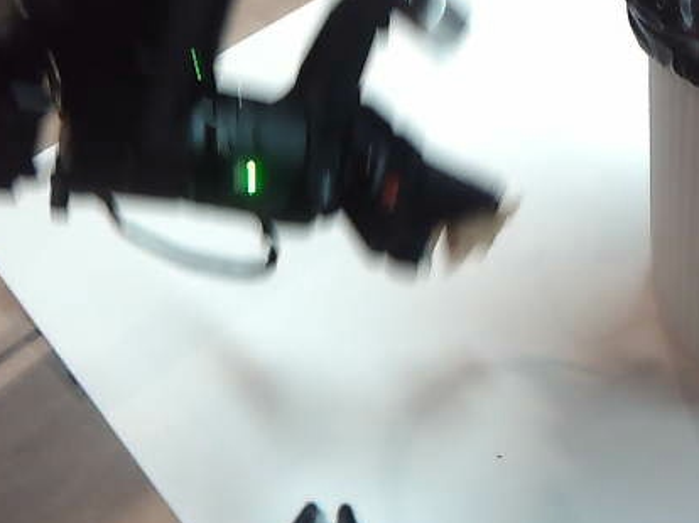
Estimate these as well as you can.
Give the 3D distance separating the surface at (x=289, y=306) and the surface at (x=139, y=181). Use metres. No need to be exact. 0.24 metres
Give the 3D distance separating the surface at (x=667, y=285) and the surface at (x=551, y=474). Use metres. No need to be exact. 0.12 metres
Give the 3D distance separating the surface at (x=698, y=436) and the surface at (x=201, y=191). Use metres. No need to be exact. 0.28 metres
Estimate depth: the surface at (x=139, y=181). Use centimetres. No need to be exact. 29 centimetres
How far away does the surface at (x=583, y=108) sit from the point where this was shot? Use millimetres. 599 millimetres
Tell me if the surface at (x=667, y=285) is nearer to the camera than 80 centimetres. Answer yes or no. yes
